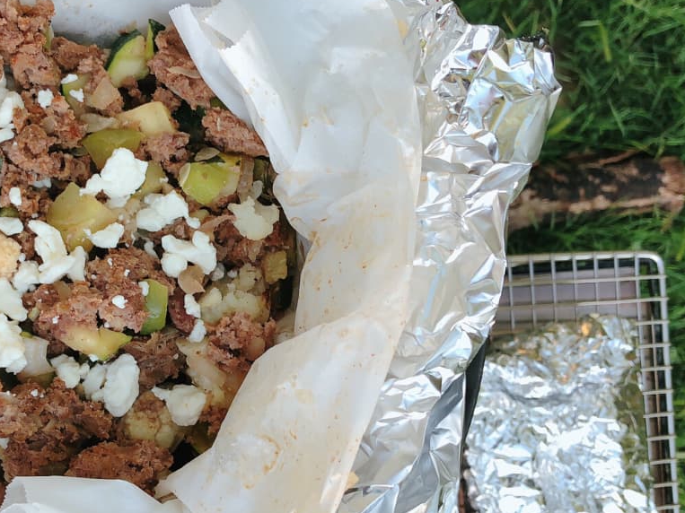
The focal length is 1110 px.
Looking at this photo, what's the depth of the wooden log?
65.7 centimetres
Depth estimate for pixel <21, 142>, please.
48.0 centimetres
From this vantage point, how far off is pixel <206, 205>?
49.7 centimetres
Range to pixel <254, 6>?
47.2 centimetres
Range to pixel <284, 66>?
47.5 centimetres
